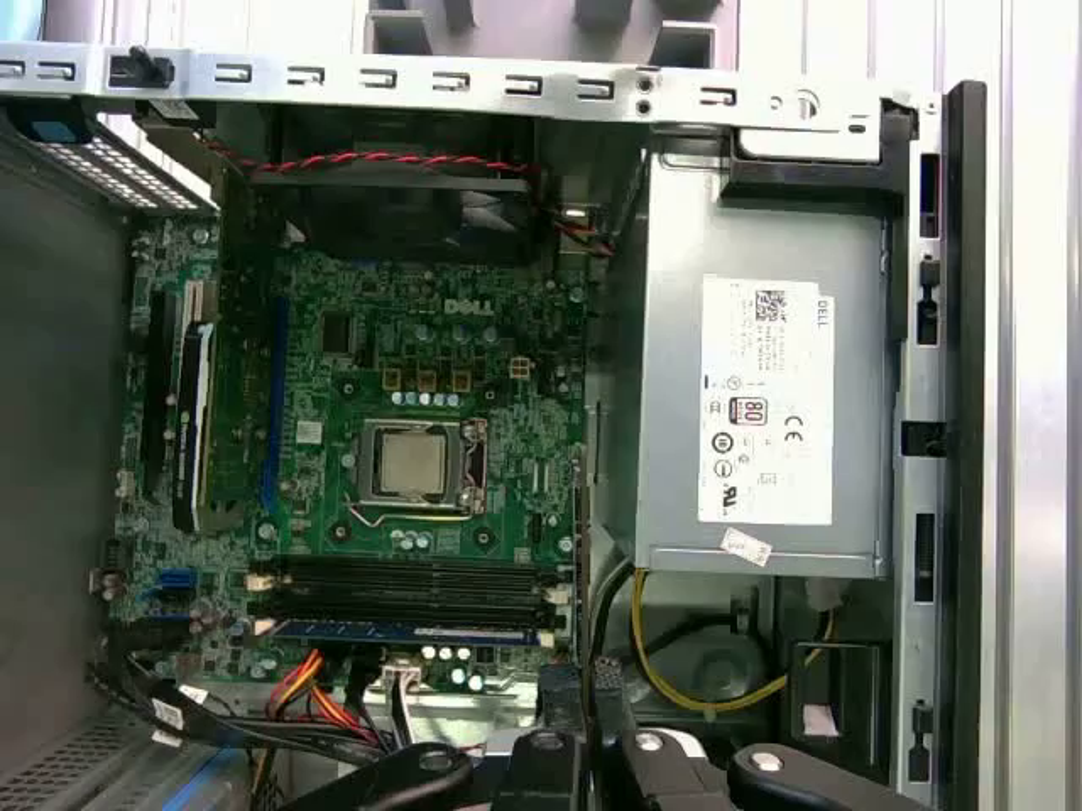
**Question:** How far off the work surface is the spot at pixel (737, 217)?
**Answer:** about 0.151 m

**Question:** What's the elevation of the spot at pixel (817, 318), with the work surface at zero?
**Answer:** about 0.151 m

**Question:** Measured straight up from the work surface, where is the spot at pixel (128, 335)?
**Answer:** about 0.000 m

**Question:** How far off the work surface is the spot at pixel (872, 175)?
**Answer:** about 0.163 m

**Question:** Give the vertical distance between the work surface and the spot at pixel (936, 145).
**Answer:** about 0.162 m

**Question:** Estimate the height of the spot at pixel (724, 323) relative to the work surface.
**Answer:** about 0.150 m

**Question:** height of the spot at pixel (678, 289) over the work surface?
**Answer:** about 0.150 m

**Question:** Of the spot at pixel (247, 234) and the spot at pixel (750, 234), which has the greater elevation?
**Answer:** the spot at pixel (750, 234)

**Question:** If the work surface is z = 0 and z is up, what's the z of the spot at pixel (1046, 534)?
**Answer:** about 0.000 m

